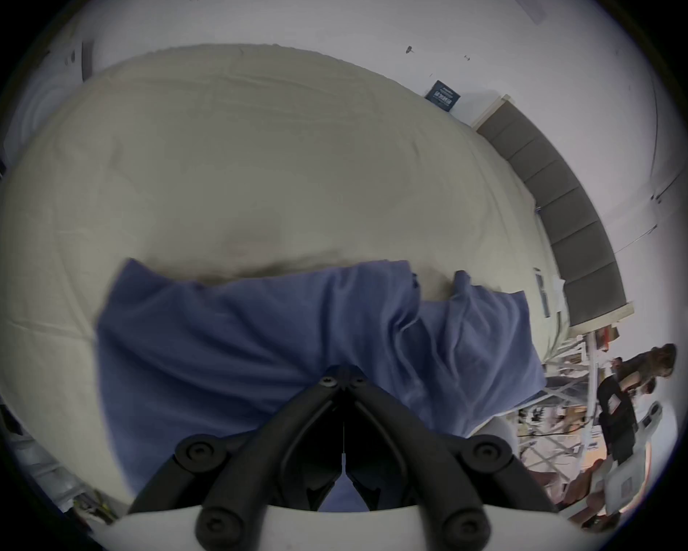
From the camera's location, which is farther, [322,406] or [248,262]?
[248,262]

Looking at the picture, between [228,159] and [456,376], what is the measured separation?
0.284m

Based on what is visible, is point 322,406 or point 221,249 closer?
point 322,406

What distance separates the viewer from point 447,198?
28.7cm

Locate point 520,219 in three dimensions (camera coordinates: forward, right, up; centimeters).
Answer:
(47.6, 55.2, 17.4)

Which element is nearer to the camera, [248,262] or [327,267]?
[248,262]

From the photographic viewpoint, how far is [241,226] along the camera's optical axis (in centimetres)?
14.1

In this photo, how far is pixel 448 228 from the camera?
0.840 feet

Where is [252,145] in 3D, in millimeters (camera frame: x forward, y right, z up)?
(172, -94, 133)

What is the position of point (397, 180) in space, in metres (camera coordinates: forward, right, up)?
(0.243, 0.069, 0.123)

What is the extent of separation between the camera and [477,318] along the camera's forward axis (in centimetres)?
17.4

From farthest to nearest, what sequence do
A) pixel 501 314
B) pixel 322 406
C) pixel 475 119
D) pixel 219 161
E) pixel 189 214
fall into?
1. pixel 475 119
2. pixel 501 314
3. pixel 219 161
4. pixel 189 214
5. pixel 322 406

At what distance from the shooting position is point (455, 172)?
0.349 meters

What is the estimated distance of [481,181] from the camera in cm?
41.3

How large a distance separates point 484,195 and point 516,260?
16.2cm

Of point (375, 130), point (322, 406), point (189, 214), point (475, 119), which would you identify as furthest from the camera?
point (475, 119)

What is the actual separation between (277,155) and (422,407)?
26.2 centimetres

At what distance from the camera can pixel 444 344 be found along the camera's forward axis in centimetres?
15.2

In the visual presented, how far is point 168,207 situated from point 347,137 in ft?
0.751

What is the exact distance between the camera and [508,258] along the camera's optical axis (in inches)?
13.10

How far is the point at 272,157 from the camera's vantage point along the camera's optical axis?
0.176 m

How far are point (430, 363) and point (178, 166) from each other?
11.00 inches

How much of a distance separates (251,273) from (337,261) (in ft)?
0.221
